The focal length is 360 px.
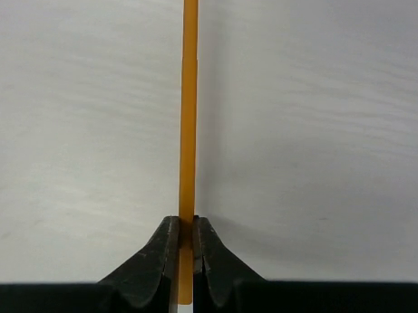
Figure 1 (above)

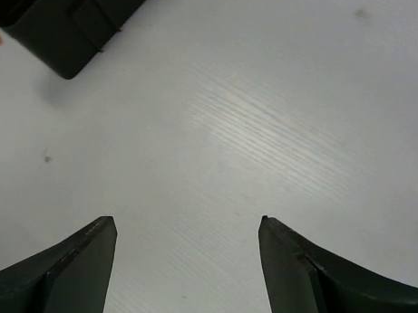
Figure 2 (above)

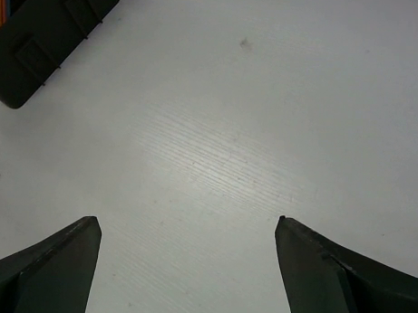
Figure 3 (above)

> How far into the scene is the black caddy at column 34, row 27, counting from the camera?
About 43.5 cm
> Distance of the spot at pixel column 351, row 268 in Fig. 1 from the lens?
About 16.9 cm
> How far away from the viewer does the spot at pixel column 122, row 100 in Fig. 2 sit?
About 38.6 cm
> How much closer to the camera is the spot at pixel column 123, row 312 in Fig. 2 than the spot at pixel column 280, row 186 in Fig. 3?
5.7 cm
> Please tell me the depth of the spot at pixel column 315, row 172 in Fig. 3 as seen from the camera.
About 37.1 cm
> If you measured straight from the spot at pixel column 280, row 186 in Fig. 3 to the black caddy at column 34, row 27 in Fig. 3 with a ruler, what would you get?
About 35.2 cm
